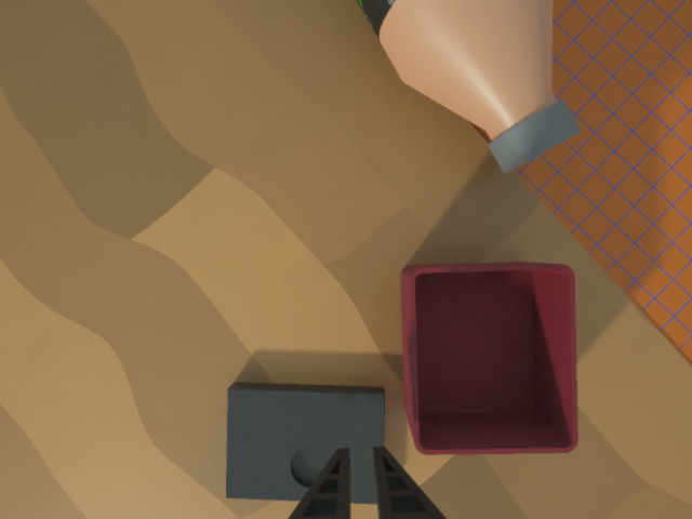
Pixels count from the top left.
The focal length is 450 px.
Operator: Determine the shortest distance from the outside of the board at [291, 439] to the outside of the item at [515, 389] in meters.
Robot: 0.009 meters
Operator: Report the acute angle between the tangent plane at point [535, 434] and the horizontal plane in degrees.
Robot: 90 deg
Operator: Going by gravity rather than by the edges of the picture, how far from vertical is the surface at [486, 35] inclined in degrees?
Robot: 58 deg
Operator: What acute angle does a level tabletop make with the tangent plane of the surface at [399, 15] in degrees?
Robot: 58 deg
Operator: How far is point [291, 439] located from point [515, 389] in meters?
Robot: 0.102 meters
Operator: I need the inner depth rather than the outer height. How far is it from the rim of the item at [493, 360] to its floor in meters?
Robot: 0.037 meters
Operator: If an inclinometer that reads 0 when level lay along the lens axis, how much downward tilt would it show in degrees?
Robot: 88 deg
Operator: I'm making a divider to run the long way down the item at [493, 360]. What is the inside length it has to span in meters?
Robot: 0.065 meters
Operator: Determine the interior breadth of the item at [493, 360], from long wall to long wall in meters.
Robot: 0.056 meters
